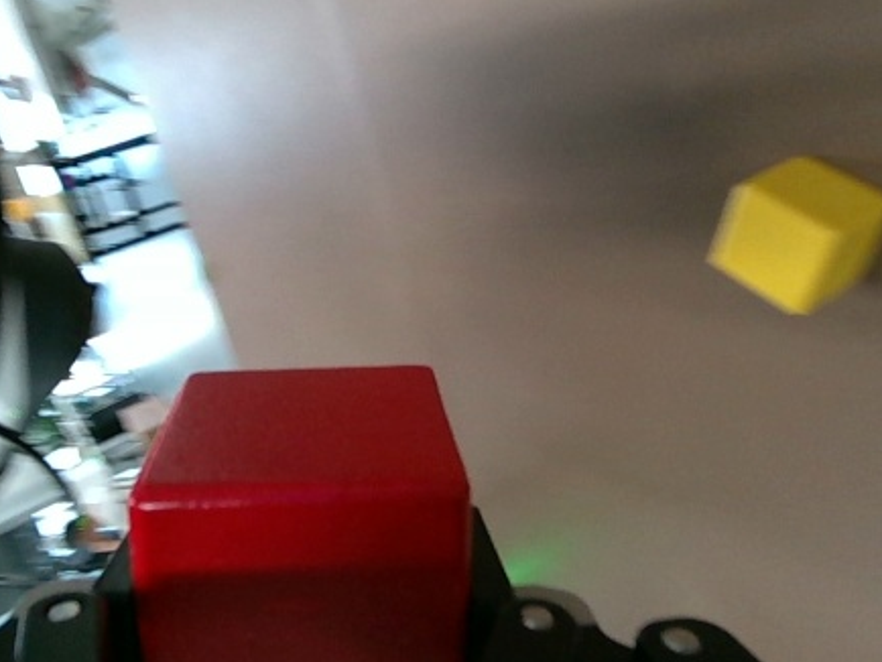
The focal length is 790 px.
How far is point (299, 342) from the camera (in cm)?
112.0
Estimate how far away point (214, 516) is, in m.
0.117
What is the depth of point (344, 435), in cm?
13.4
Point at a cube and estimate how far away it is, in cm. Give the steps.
Location: (803, 230)
Endpoints: (730, 199), (869, 268)
Size in pixels = sqrt((869 - 730)^2 + (268 - 199)^2) = 155 px
Physical size ≈ 7.2 cm
Depth = focal length * physical size / size in pixels = 790 * 7.2 / 155 = 36.7 cm
